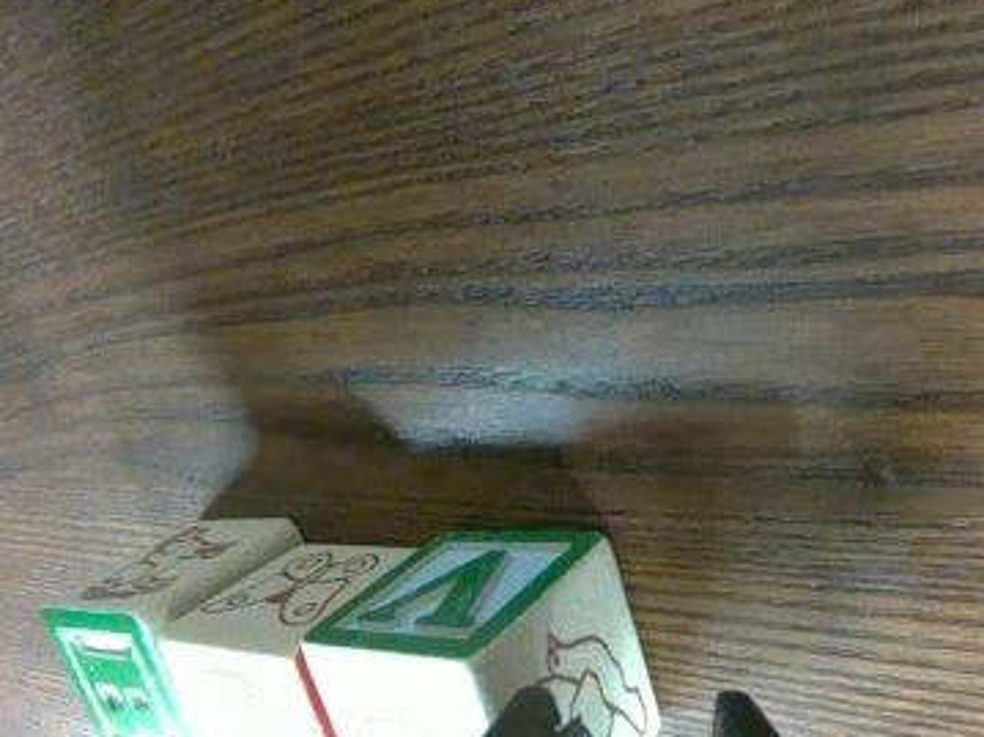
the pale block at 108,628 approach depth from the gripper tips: 1.3 inches
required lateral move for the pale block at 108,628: left
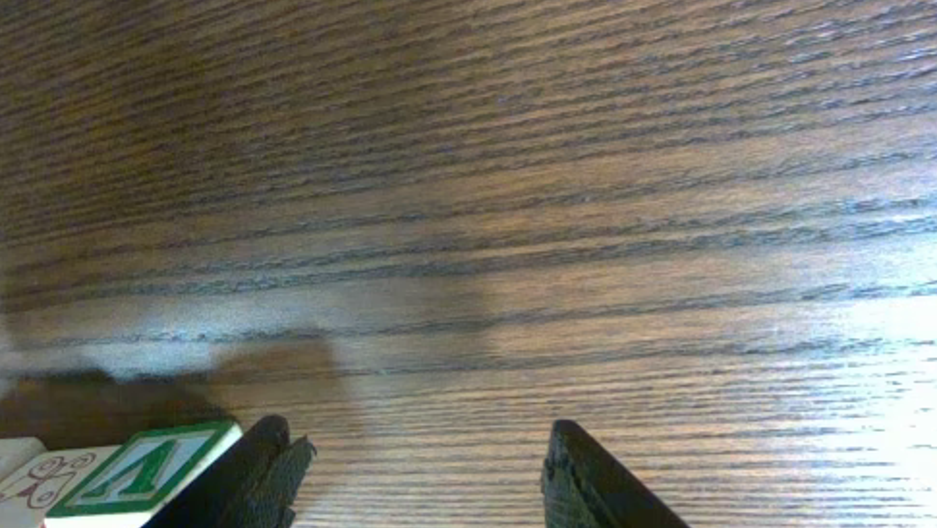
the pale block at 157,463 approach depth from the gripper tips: 1.0 inches
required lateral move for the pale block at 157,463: left
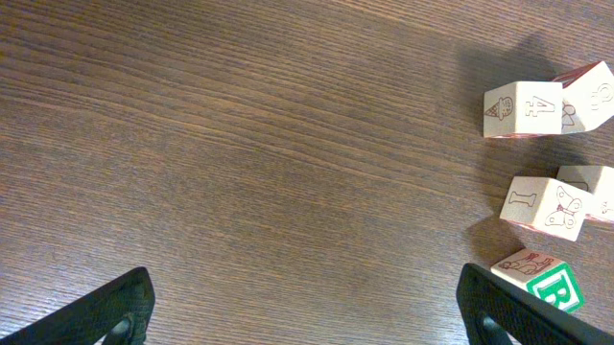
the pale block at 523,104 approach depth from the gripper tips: 4.2 inches
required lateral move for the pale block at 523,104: right
